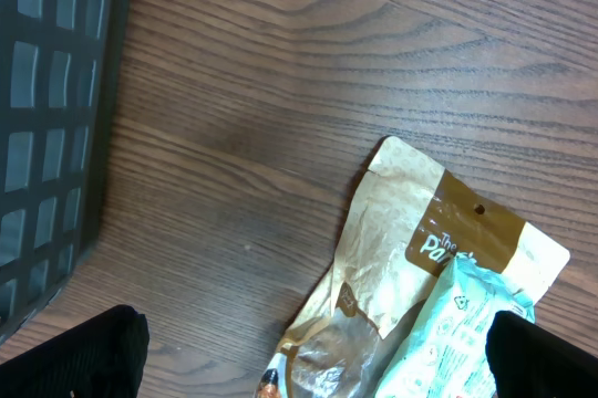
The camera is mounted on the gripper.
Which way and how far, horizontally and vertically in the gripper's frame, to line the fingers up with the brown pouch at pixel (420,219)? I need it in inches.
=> right: 2.6 in, down: 1.4 in
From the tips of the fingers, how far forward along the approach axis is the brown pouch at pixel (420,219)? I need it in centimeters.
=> 12.3 cm
